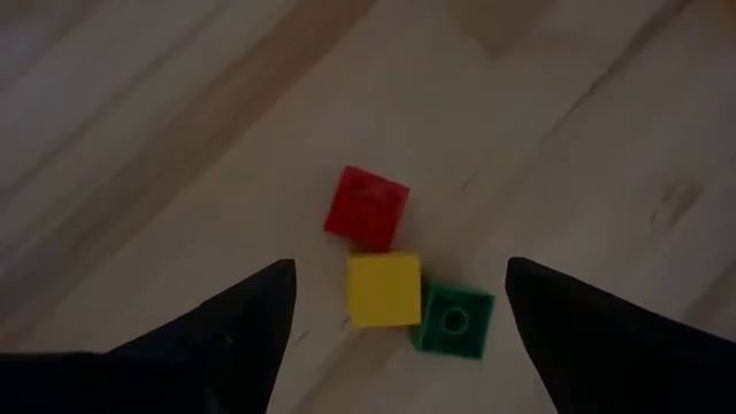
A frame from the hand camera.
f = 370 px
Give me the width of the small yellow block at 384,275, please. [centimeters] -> 3.1
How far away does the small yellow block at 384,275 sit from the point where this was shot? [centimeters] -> 15.9
